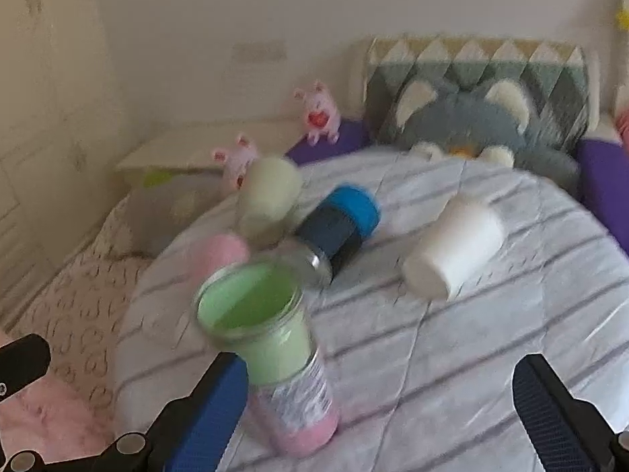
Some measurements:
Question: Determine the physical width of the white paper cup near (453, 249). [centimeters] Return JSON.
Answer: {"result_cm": 6.4}

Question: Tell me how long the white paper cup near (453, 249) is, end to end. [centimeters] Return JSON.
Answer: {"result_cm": 10.8}

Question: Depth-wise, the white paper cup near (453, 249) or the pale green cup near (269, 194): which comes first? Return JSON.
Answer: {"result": "white paper cup"}

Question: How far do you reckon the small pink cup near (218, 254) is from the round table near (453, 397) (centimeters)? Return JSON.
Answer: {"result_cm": 25.5}

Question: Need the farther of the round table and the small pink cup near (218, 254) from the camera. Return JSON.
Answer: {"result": "small pink cup"}

